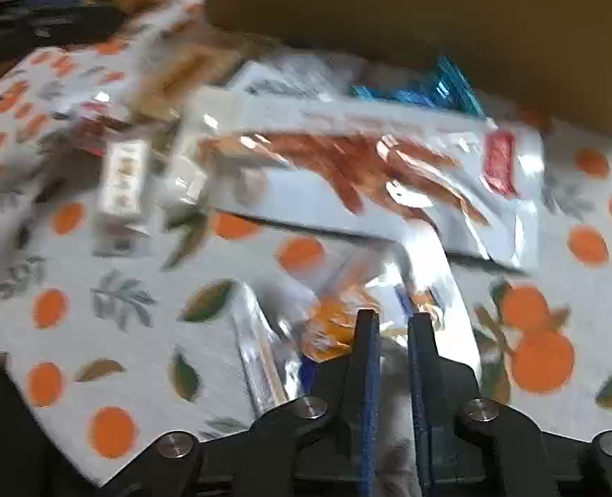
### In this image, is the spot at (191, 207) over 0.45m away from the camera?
no

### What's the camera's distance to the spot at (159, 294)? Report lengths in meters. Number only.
0.178

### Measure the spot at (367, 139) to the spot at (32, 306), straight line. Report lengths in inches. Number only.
7.0

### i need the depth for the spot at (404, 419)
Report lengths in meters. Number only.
0.137

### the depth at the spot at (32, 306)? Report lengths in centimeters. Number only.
18.4

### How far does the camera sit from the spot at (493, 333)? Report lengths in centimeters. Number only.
14.8

